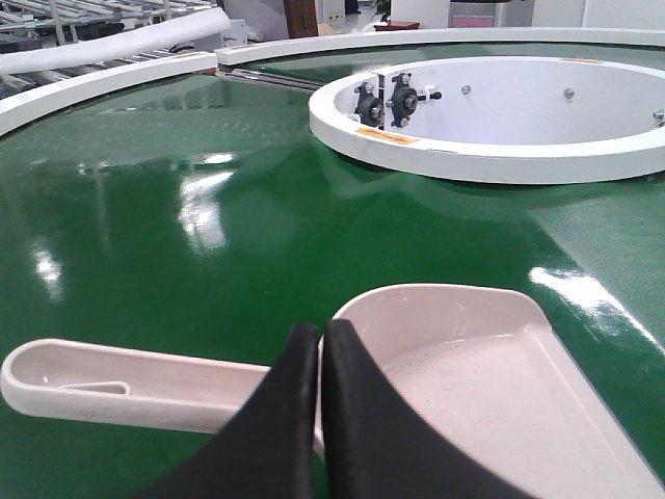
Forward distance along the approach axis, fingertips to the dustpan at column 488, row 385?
Around 14.4 cm forward.
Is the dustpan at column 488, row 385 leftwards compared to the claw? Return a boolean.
False
